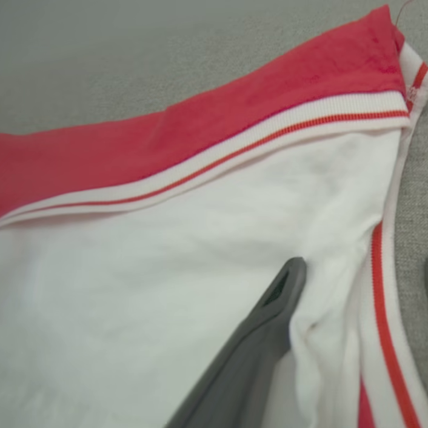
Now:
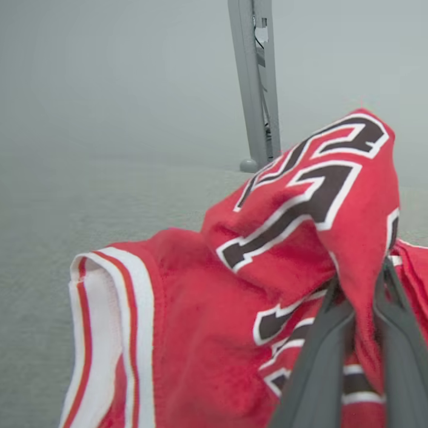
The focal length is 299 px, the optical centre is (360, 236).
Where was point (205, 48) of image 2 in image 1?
out of view
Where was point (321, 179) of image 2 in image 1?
moved
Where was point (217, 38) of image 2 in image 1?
out of view
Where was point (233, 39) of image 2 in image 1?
out of view
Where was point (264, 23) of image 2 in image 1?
out of view
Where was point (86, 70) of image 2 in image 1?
out of view
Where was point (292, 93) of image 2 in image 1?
out of view
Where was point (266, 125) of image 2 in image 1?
out of view
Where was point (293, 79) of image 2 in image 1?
out of view
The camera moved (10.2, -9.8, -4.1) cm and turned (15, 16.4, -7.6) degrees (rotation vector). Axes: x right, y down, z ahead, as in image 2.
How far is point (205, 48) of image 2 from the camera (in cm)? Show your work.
Match in image 1: out of view, so can't triangulate
Depth by eye ≈ 53.2 cm
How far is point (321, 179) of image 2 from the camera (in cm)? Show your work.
Match in image 1: it moved, so can't triangulate
Depth by eye ≈ 9.4 cm
